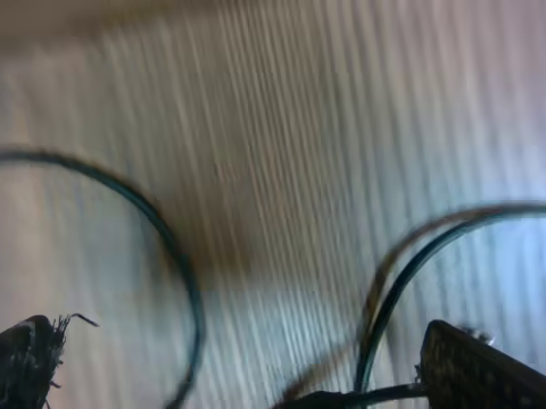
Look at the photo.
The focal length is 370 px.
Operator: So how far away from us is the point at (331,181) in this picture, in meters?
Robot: 0.162 m
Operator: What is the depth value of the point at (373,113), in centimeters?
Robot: 16.1 cm
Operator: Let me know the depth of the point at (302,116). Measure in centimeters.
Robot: 15.9 cm
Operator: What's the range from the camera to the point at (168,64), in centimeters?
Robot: 15.3 cm
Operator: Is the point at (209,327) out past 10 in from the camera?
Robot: nope
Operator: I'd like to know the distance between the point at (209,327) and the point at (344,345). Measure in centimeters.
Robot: 6.1 cm
